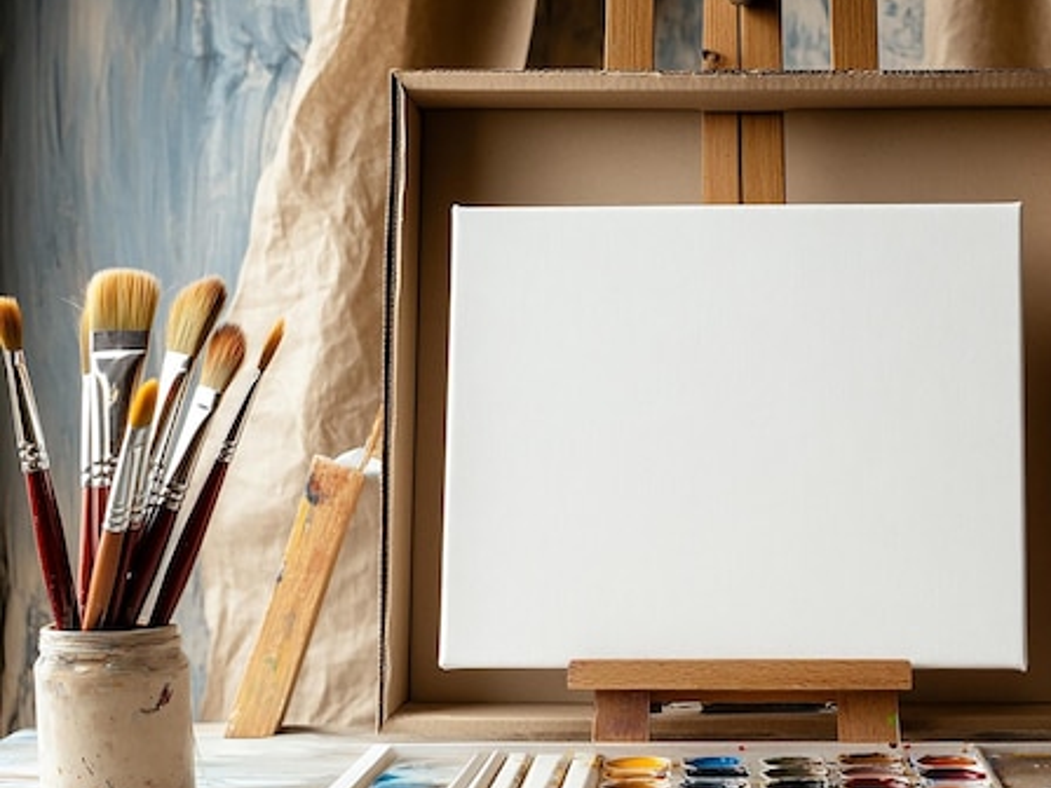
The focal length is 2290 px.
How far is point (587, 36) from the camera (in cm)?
144.0
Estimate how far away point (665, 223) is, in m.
1.20
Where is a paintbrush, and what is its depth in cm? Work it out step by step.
Pixel: (111, 383)
Edges: (83, 606), (127, 270)
Apparent size = sqrt((127 - 83)^2 + (606 - 270)^2) = 339 px
Physical size ≈ 16.0 cm
Distance = focal length * physical size / apparent size = 2290 * 16.0 / 339 = 108.1 cm
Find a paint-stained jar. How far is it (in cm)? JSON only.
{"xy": [113, 735], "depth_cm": 105.8}
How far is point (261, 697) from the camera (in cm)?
128.5
